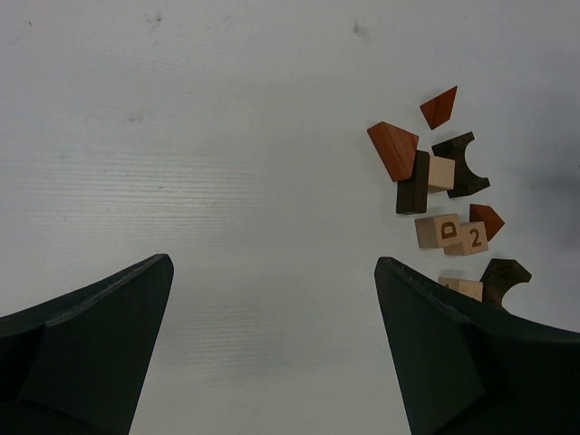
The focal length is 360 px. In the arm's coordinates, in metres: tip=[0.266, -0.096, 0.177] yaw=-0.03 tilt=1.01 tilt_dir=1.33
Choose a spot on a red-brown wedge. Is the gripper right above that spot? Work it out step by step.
Red-brown wedge: at (393, 149)
Going straight down, the gripper lands at: (219, 258)
Error right in the image ≈ 0.153 m
Error up in the image ≈ 0.103 m
Image right, in the arm's axes = (cos(yaw), sin(yaw)) = (cos(-0.03), sin(-0.03)) = (1.000, -0.030)
Image up, in the arm's axes = (-sin(yaw), cos(yaw)) = (0.030, 1.000)
Move = error right × image right + error up × image up = 0.153 × (1.000, -0.030) + 0.103 × (0.030, 1.000) = (0.156, 0.098) m
New position = tip + move = (0.266, -0.096) + (0.156, 0.098) = (0.422, 0.002) m
Length of the move = √(0.156² + 0.098²) = 0.184 m
Lined up (within 0.02 m)? 0.184 ≥ 0.02, so no
